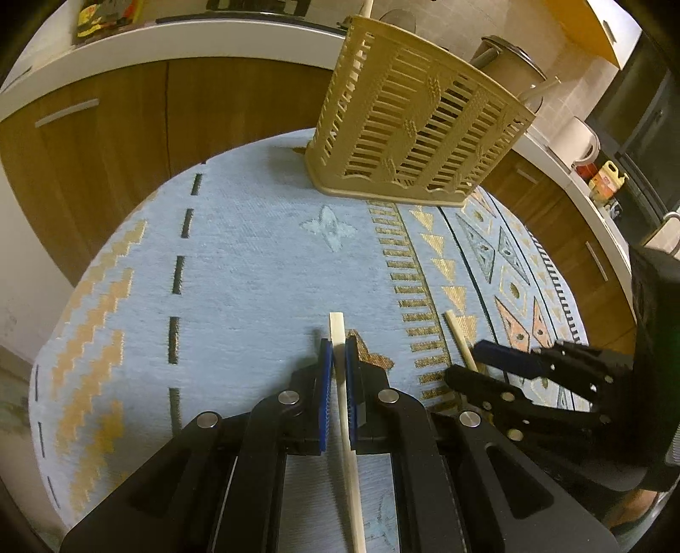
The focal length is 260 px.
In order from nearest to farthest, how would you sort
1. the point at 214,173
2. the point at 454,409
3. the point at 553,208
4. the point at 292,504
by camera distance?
the point at 292,504 < the point at 454,409 < the point at 214,173 < the point at 553,208

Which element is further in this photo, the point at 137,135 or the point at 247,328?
the point at 137,135

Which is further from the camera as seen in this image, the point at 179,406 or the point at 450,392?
the point at 450,392

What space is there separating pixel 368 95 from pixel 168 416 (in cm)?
21.8

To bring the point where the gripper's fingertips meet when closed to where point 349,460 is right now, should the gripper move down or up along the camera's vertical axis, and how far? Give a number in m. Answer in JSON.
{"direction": "down", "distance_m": 0.056}

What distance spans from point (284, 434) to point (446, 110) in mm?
210

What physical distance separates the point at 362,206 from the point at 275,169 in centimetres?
8.2

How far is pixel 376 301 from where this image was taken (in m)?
0.171

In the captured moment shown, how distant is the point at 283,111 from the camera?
12.08 inches

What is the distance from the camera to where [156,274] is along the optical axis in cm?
13.1

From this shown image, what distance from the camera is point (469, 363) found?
0.167m

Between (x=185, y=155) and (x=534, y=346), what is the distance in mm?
521

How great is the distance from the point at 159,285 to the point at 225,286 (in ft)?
0.141

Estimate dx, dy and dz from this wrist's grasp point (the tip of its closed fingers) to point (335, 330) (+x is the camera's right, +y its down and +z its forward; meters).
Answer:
(-0.002, -0.010, 0.002)

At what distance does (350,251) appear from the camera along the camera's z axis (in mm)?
186

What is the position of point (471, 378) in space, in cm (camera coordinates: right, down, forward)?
(8.0, 5.8, 13.6)

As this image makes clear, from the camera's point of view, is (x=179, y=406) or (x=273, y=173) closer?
(x=179, y=406)

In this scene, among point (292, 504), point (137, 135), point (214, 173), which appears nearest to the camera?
point (292, 504)

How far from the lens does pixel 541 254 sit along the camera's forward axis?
1.004 ft

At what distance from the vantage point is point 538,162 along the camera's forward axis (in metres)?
0.471

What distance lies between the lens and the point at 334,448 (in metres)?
0.117

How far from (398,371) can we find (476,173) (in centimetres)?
21.3

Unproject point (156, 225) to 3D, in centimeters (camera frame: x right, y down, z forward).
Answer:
(-12.7, -3.9, 14.6)

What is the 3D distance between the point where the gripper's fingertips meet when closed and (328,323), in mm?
26

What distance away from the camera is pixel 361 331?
0.157 metres

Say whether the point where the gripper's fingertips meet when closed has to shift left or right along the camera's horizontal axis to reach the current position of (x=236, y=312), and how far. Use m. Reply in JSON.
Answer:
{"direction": "left", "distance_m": 0.058}

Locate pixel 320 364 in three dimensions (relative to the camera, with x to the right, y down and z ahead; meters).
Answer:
(-0.008, 0.033, 0.100)
